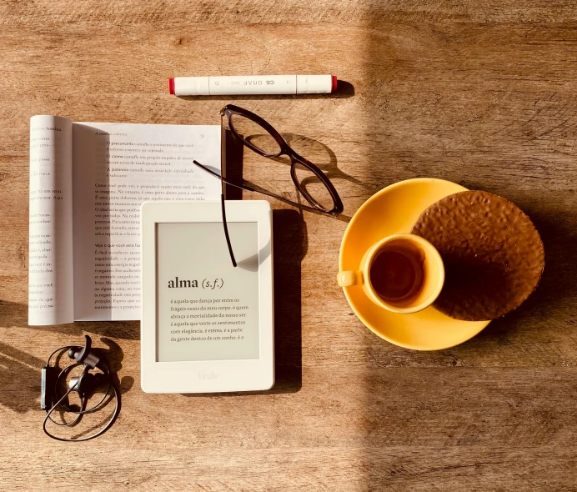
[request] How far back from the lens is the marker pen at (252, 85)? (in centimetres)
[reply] 48.3 cm
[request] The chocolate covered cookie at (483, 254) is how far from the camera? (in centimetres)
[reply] 45.4 cm
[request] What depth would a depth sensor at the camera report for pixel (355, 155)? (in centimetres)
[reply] 49.3 cm
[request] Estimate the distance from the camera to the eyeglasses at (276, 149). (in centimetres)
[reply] 49.6 cm
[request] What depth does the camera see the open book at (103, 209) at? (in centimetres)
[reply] 48.9 cm
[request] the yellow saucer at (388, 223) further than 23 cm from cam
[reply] yes
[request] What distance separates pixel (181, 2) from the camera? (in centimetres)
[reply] 49.1 cm
